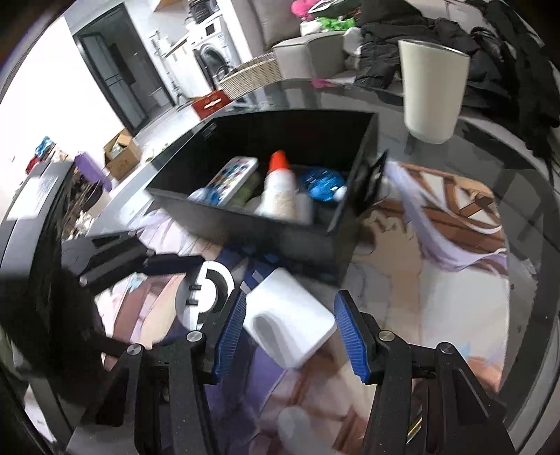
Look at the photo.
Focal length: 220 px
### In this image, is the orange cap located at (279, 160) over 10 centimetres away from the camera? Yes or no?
yes

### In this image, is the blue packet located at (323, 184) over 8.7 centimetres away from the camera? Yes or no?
yes

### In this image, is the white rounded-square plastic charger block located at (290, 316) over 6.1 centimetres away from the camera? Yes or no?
yes

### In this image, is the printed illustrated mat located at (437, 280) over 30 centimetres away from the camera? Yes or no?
no

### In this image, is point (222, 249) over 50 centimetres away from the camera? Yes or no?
no

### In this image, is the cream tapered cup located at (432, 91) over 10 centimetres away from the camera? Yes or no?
yes

